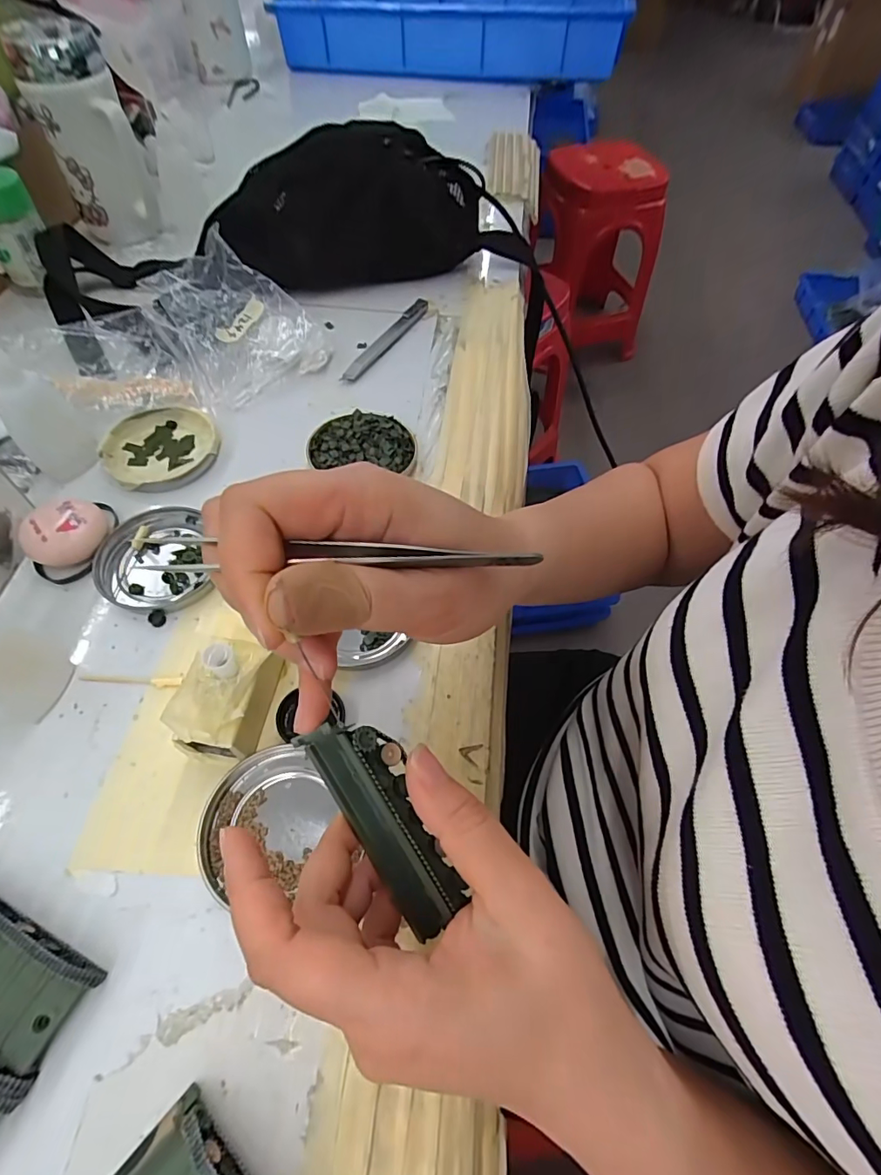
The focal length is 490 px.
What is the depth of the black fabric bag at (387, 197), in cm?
46.2
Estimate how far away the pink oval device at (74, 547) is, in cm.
31.4
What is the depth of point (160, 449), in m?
0.358
